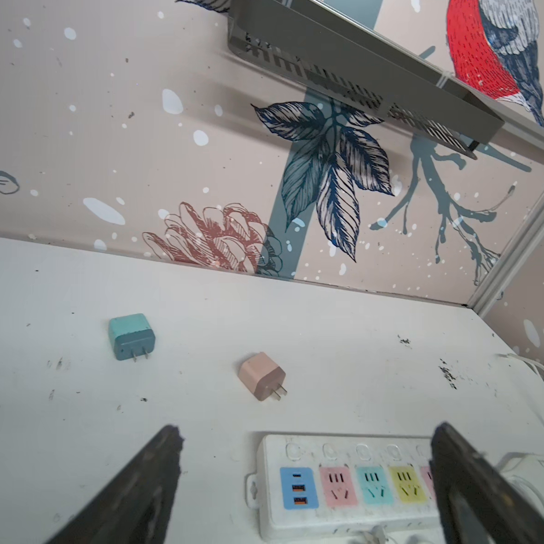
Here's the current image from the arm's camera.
Q1. Can you tell if the teal plug is to the right of your hand?
A1. No.

Q2. which way does the white socket block located at (x=322, y=489) need to move to get to the teal plug? left or right?
A2. left

Q3. robot gripper, reach the white socket block located at (x=322, y=489): which vertical image direction?
A3. down

Q4. Down or up in the picture: which way must the teal plug go to end up at the white socket block located at (x=322, y=489)?
A4. down

